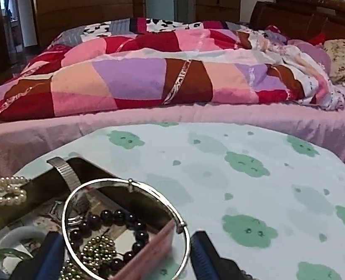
Report the depth value at the worktop at (278, 220). [cm] A rough figure will do. Reply in plain English.
Answer: Around 28 centimetres.
Next: depth of the point at (195, 31) minus depth of the point at (242, 159). [cm] A rough figure will do. Reply in plain English.
Answer: 87 centimetres behind.
How far is the worktop at (278, 220) located from the point at (13, 163) in cm? A rough figure will do. Reply in plain English.
Answer: Around 82 centimetres, point to point.
